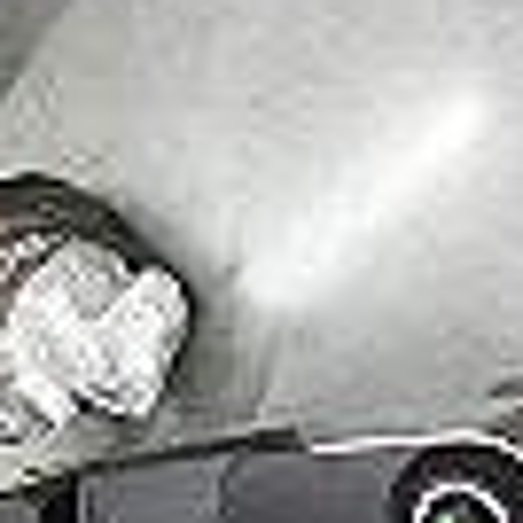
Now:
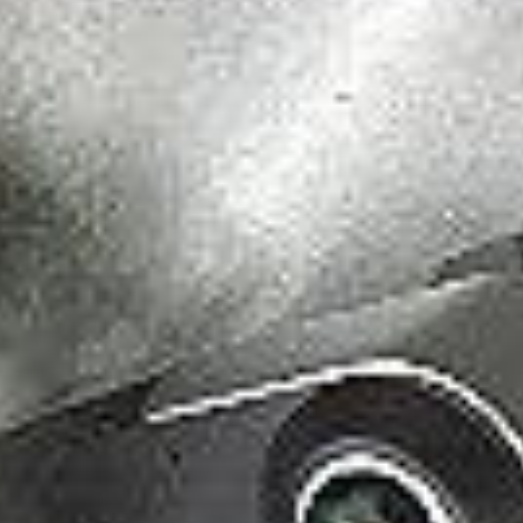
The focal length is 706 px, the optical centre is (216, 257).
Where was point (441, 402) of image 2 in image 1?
[512, 463]
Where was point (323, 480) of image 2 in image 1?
[436, 494]
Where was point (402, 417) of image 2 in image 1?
[488, 466]
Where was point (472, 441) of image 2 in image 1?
out of view
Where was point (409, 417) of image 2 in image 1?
[493, 467]
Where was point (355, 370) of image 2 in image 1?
[459, 437]
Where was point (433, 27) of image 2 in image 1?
[505, 214]
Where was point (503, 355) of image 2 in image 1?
out of view
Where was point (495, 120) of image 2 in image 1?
out of view
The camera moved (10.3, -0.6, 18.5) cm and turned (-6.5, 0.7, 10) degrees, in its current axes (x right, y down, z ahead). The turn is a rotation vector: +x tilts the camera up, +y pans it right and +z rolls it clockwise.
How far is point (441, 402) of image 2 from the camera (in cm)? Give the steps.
Match in image 1: (512, 463)
Lens distortion: small
With the camera's turn undone = (512, 463) rotated by (6.5, -0.7, -10) degrees = (519, 326)
Disparity in x = 519 - 441 = 78 px
Pixels from centre = 519 - 216 = 303 px
Depth = (focal length * move right - pixels from centre * move ahead) / disparity = (706 * 10.3 - 303 * 18.5) / 78 = (7271.8 - 5605.5) / 78 = 1666.3 / 78 = 21.4 cm
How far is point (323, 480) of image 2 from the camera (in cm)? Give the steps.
Match in image 1: (436, 494)
Lens distortion: small
With the camera's turn undone = (436, 494) rotated by (6.5, -0.7, -10) degrees = (450, 368)
Disparity in x = 450 - 323 = 127 px
Pixels from centre = 450 - 216 = 234 px
Depth = (focal length * move right - pixels from centre * move ahead) / disparity = (706 * 10.3 - 234 * 18.5) / 127 = (7271.8 - 4329) / 127 = 2942.8 / 127 = 23.2 cm
